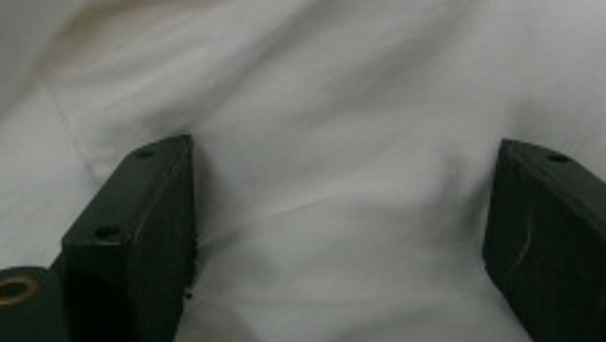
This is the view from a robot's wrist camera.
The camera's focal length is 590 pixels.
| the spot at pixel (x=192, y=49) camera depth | 14.1 centimeters |
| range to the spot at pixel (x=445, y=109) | 13.1 centimeters |
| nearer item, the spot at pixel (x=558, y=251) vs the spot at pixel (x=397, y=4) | the spot at pixel (x=558, y=251) |
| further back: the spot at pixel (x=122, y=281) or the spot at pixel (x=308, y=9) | the spot at pixel (x=308, y=9) |
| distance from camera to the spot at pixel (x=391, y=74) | 13.4 centimeters |
